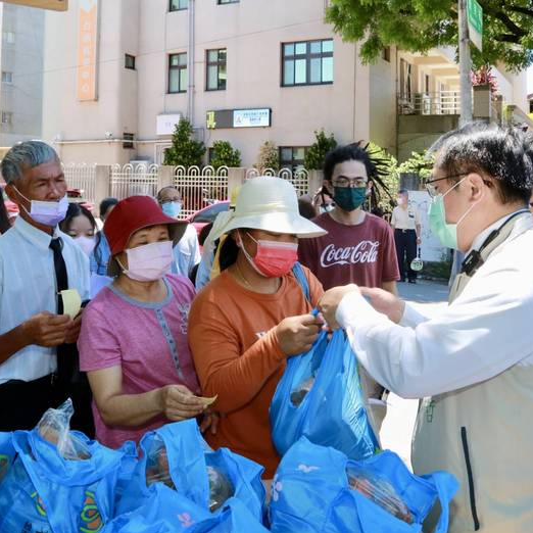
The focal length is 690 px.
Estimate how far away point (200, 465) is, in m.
1.79
